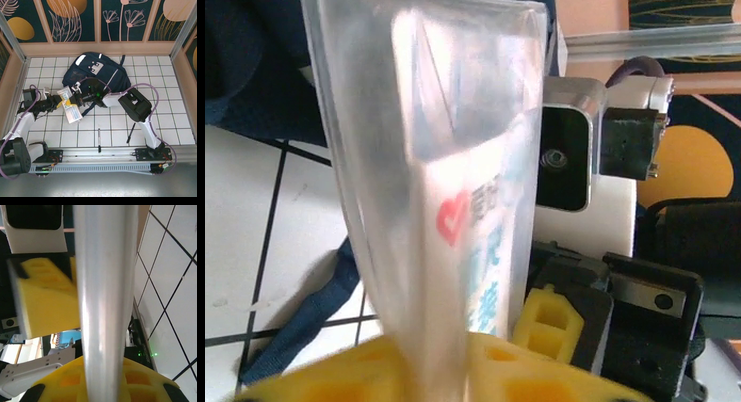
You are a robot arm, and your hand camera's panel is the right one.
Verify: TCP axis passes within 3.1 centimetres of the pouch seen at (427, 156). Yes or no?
No

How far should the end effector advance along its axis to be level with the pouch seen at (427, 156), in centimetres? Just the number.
0.7

